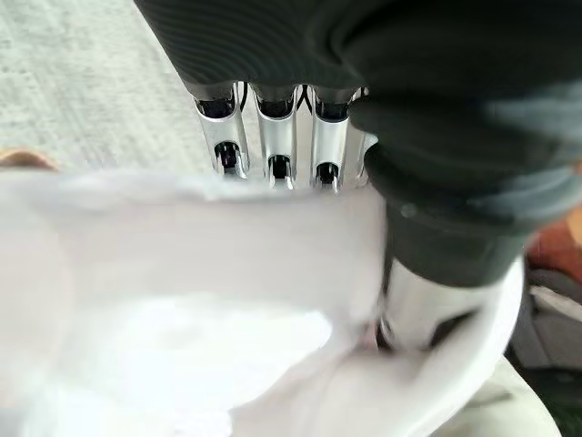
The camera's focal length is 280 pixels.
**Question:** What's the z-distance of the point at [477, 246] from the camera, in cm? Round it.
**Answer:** 7 cm

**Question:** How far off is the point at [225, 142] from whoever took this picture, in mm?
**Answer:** 132 mm

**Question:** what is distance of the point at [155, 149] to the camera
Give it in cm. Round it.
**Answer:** 59 cm

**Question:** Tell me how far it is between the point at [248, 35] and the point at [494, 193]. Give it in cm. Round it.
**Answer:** 6 cm

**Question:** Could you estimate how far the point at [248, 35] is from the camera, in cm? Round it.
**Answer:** 6 cm

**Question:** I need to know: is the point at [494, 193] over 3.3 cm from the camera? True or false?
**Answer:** true

